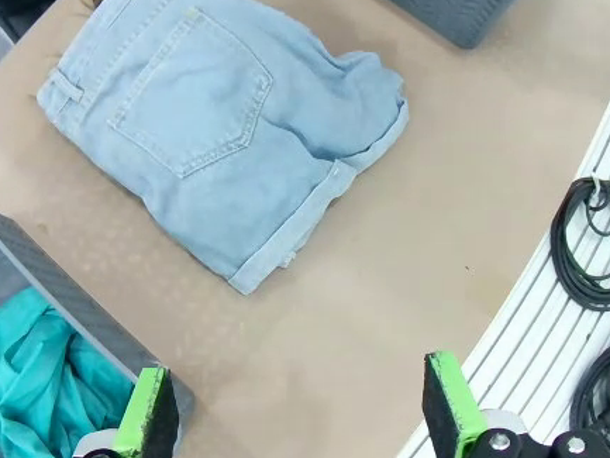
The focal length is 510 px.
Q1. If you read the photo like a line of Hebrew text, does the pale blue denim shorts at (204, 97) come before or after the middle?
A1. after

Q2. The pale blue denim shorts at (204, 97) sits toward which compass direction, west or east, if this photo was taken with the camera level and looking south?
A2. east

